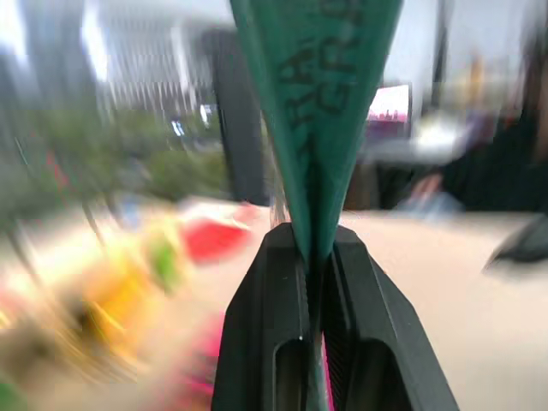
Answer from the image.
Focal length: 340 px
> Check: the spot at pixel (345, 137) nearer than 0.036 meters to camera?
no
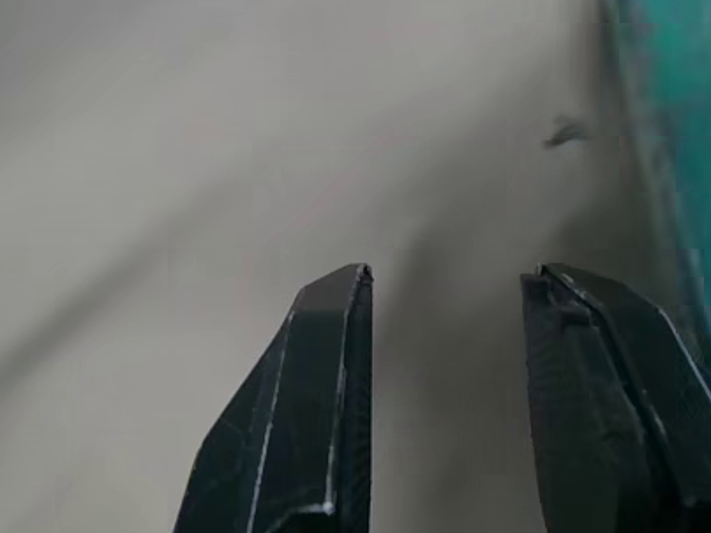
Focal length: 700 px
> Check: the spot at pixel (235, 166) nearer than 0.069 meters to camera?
no
